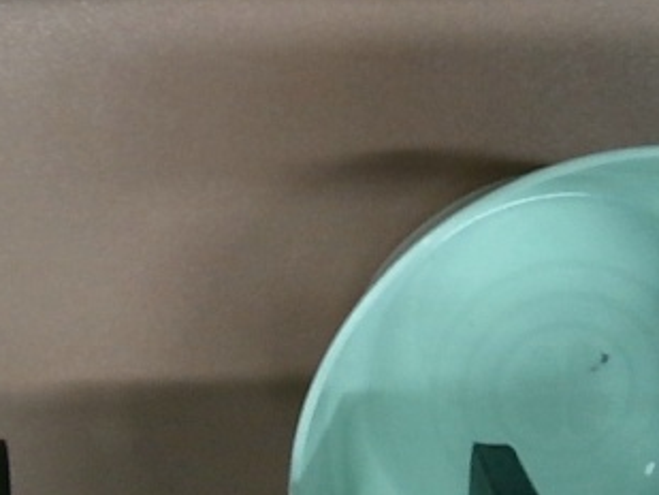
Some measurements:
Tell me the distance from the viewpoint to point (346, 71). Answer in a sentence. Answer: It's about 16.6 cm away.
What's the camera's distance to point (20, 316)? Answer in a sentence. Answer: I'd say 17.4 cm.
What's the depth to point (551, 380)? Answer in a sentence. Answer: It's about 18.6 cm away.
